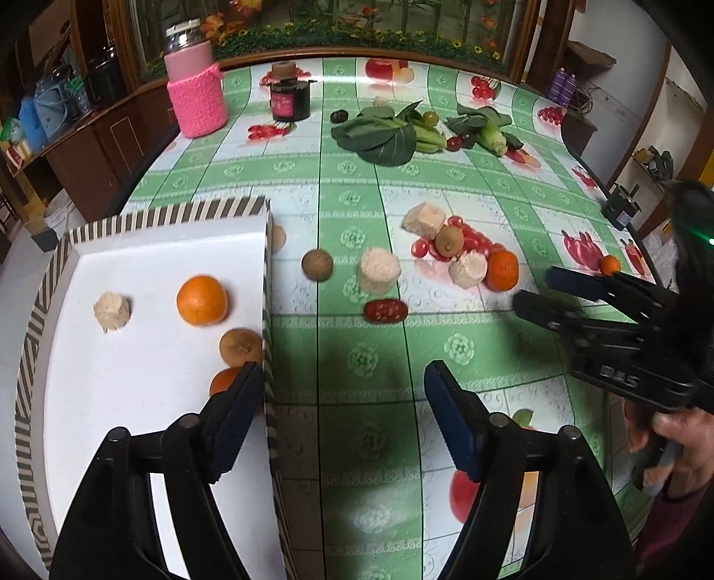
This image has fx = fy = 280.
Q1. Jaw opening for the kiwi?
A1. Around 0.022 metres

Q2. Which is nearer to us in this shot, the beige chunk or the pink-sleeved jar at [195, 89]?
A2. The beige chunk

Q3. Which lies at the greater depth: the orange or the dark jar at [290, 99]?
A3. The dark jar

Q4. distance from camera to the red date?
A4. Around 0.172 metres

